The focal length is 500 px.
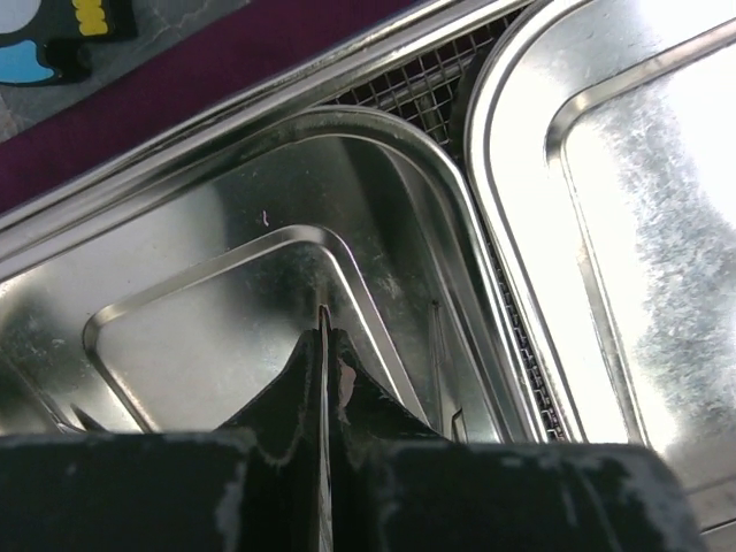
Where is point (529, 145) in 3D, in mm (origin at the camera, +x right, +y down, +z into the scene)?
(47, -38, 149)

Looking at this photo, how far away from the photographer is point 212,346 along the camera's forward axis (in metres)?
0.166

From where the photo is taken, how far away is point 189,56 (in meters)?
0.137

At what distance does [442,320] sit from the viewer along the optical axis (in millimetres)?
171

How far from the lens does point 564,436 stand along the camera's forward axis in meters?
0.182

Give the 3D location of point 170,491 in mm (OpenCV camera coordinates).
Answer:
(-13, 14, 31)

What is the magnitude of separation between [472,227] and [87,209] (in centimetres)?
9.7

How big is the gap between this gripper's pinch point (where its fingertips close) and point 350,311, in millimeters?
21

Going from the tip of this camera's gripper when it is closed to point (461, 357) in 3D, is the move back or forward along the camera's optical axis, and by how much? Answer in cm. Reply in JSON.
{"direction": "forward", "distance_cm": 2.9}

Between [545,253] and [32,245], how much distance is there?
0.143 m

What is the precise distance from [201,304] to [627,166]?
14.0 centimetres

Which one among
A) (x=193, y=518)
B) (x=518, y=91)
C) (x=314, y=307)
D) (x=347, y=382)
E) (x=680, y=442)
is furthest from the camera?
(x=680, y=442)

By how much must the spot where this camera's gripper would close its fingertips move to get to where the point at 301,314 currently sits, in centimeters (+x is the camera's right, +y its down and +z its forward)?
(-0.9, -0.6, 1.7)

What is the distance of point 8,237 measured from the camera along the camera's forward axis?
0.102 metres

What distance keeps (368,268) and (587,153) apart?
0.074 meters

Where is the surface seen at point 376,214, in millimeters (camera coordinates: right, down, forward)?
(2, -19, 156)

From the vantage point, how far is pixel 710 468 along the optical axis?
0.685 feet

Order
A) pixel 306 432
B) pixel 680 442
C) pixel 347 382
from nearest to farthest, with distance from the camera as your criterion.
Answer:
pixel 306 432, pixel 347 382, pixel 680 442

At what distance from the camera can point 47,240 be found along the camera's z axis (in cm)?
10.4

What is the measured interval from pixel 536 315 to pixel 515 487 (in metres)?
0.139

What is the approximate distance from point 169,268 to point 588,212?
0.133 metres

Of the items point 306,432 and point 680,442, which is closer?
point 306,432

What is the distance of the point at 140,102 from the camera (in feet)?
0.458

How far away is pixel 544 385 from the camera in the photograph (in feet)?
0.566

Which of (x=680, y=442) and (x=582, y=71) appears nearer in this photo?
(x=582, y=71)

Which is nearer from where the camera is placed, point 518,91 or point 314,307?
point 518,91

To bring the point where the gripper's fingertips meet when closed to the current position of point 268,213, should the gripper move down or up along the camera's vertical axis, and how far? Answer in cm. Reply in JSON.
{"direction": "up", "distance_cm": 3.8}
